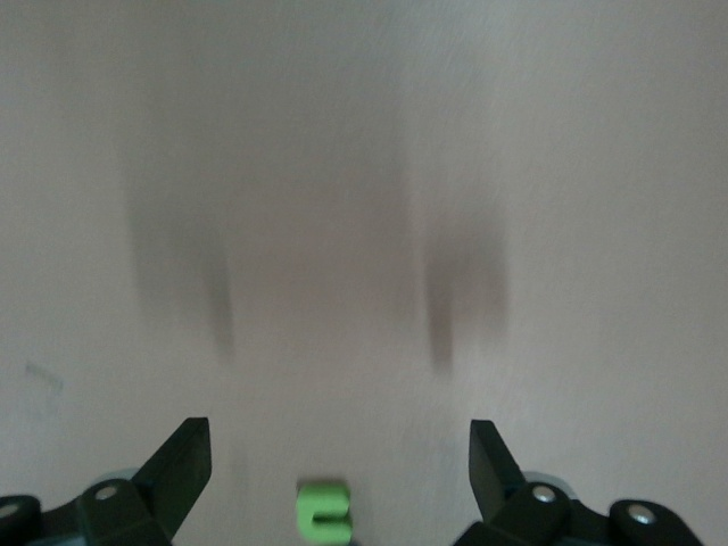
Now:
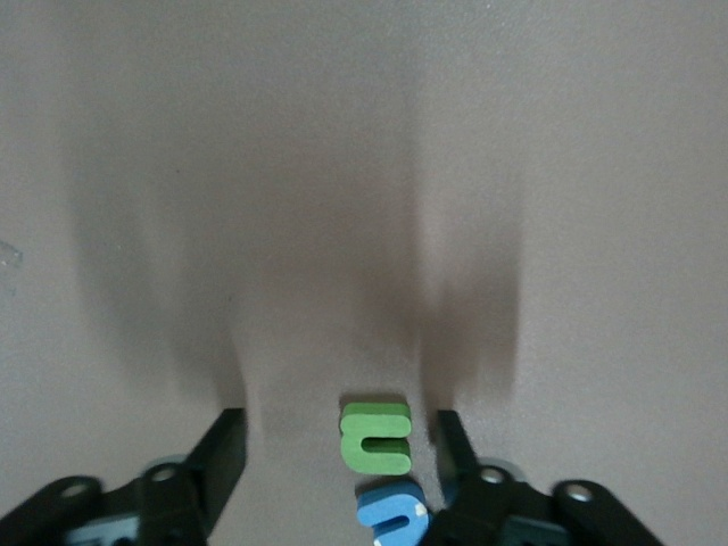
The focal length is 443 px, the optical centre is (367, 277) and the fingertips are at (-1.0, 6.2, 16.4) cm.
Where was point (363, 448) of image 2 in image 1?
[313, 523]
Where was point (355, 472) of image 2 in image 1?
[311, 540]
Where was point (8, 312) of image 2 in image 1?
[51, 423]
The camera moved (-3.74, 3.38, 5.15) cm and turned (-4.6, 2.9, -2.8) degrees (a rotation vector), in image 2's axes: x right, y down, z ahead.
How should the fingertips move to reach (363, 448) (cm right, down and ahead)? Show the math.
Match in image 1: (313, 523)
Lens distortion: small
Without the rotation = (313, 523) rotated by (4.6, -2.9, 2.8) degrees = (282, 477)
Disparity in x = 282 − 363 = -81 px
Pixels from centre = 282 − 367 = -85 px
Depth = (focal length × move right − pixels from centre × move ahead) / disparity = (443 × (-3.74) − (-85) × 5.15) / (-81) = (-1656.82 − (-437.75)) / (-81) = -1219.07 / (-81) = 15.1 cm
Right of the camera = (x − centre x) × depth / focal length = (363 − 367) × 15.1 / 443 = -0.1 cm
Down from the camera = (y − centre y) × depth / focal length = (448 − 277) × 15.1 / 443 = 5.8 cm
Offset = (right, down, depth) − fingertips = (-0.1, 5.8, 15.1) − (-1.0, 6.2, 16.4) = (0.9, -0.4, -1.3) cm
Is that point where the fingertips would close? yes
